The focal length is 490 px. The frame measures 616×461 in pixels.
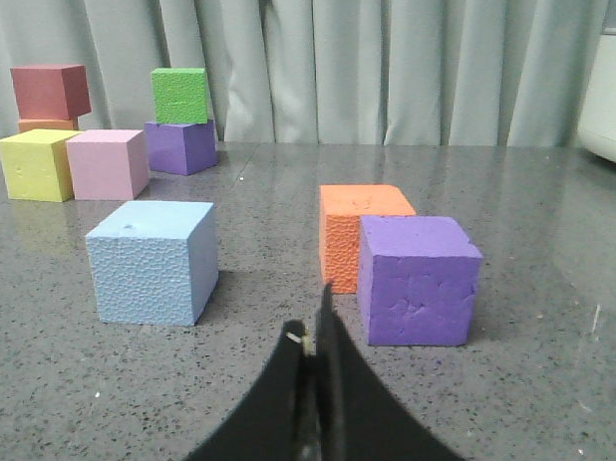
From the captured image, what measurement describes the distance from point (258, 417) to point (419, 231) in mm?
235

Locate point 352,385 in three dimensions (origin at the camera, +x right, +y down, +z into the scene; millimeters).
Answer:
(7, 26, 84)

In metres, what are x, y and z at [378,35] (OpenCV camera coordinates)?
(0.100, -0.280, 0.701)

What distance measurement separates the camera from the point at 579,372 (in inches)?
10.58

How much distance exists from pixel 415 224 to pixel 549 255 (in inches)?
6.46

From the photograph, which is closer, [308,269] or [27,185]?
[308,269]

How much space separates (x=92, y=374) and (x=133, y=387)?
1.06 inches

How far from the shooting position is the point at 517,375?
0.871 feet

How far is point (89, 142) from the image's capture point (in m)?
0.490

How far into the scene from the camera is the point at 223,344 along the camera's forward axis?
0.289m

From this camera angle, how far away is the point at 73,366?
269 mm

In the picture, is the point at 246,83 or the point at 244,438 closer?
the point at 244,438

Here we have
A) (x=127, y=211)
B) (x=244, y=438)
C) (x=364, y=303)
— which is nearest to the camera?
(x=244, y=438)

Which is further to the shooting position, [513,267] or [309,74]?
[309,74]

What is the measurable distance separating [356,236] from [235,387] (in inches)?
4.96

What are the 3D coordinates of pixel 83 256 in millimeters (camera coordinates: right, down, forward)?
(-179, 21, 393)

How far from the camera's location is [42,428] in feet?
0.748

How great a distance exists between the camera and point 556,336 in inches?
11.80

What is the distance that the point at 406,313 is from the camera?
0.279 m

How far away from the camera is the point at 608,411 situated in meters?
0.241

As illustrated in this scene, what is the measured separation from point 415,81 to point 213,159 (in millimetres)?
320

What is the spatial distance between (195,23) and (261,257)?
1.561 feet

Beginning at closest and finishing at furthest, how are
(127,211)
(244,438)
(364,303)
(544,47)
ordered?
(244,438), (364,303), (127,211), (544,47)
